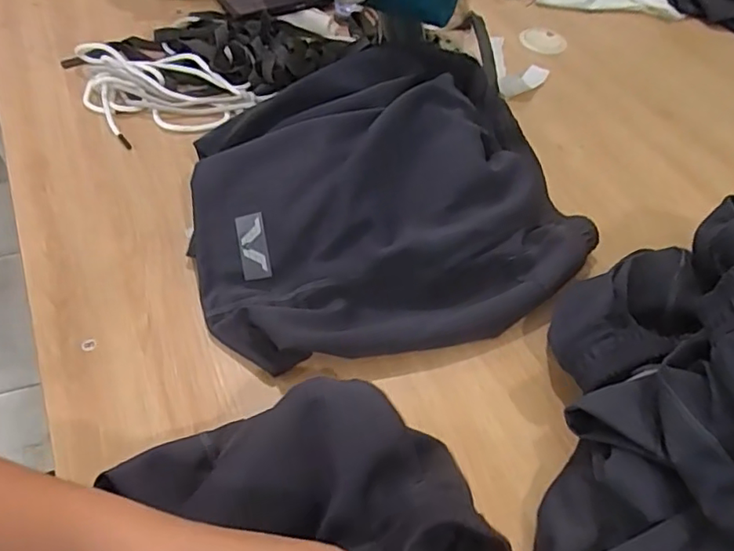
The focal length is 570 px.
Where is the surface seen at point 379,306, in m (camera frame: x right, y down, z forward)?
(0.011, 0.027, 0.494)

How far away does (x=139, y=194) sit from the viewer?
1.882 feet

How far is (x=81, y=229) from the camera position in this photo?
54.3 centimetres

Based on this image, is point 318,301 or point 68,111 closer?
point 318,301

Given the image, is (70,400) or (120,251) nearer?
(70,400)

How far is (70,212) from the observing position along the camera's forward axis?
0.559 m

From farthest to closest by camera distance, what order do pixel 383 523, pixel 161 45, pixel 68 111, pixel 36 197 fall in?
pixel 161 45, pixel 68 111, pixel 36 197, pixel 383 523

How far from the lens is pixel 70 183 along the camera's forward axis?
1.927 ft

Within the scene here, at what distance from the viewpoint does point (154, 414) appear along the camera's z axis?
43.6 cm

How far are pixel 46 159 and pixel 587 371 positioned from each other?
57.5 centimetres

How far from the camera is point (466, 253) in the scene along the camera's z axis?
0.501m

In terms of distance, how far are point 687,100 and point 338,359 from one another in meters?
0.620

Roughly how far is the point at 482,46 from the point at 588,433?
57.5 centimetres

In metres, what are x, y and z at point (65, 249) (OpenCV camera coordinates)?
(-0.280, -0.024, 0.528)

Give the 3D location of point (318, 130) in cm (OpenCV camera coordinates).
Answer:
(-4.4, -13.2, 51.9)

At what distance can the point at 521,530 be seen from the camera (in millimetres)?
403

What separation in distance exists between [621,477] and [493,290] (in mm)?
188

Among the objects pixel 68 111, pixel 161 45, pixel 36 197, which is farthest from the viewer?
pixel 161 45

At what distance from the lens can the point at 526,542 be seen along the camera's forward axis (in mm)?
398

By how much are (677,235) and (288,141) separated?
1.363ft

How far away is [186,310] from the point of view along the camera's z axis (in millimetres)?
495

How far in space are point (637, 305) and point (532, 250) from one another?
0.103 m
